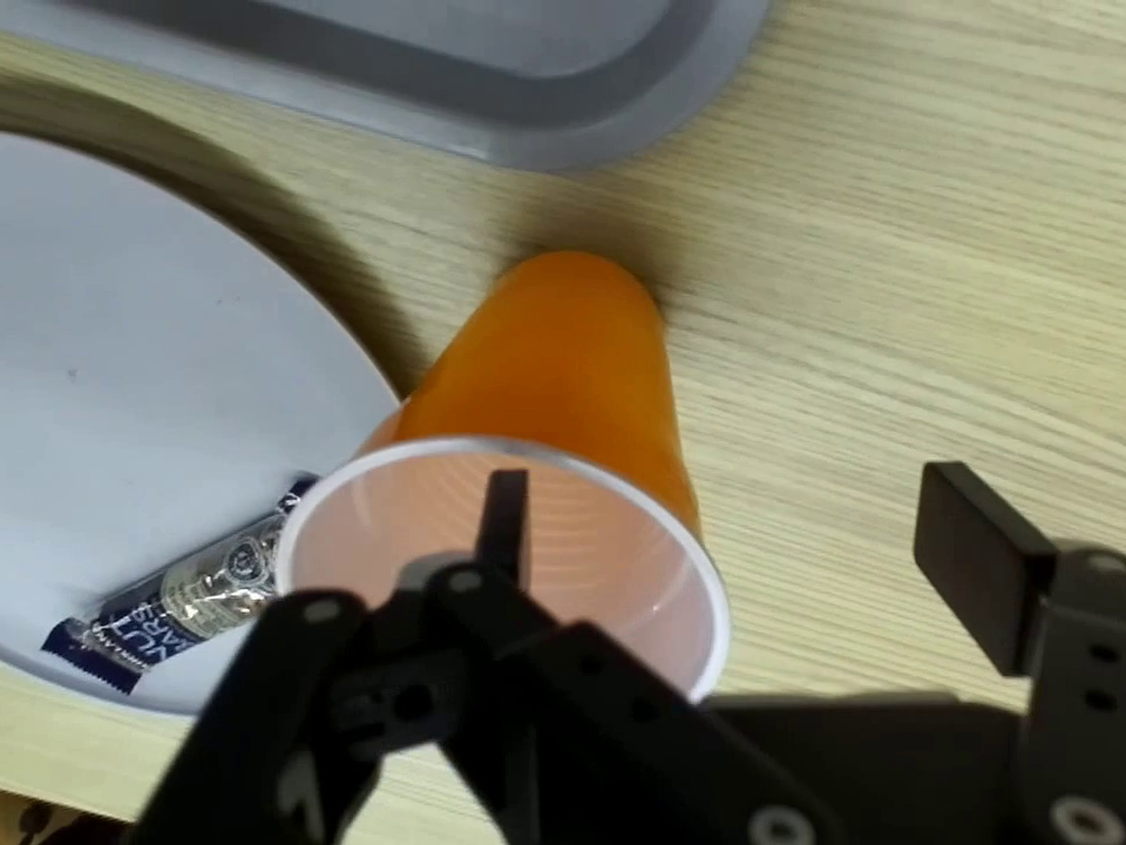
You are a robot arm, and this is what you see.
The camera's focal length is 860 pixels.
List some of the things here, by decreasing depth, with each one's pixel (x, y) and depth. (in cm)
nut bar wrapper: [214, 589], 32.7 cm
orange plastic cup: [561, 376], 17.6 cm

